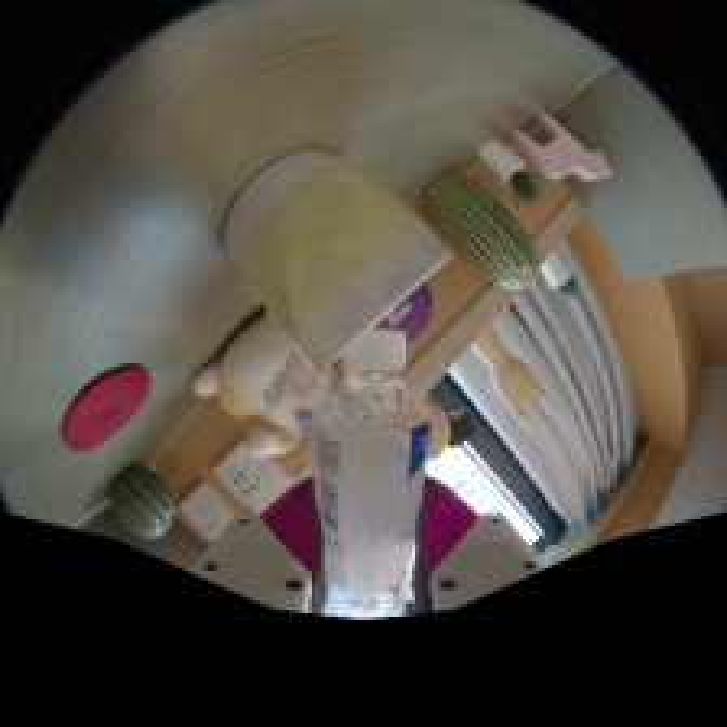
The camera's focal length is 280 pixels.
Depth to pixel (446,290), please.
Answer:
Approximately 0.375 m
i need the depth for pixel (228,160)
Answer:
Approximately 0.074 m
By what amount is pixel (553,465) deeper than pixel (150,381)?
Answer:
Approximately 0.639 m
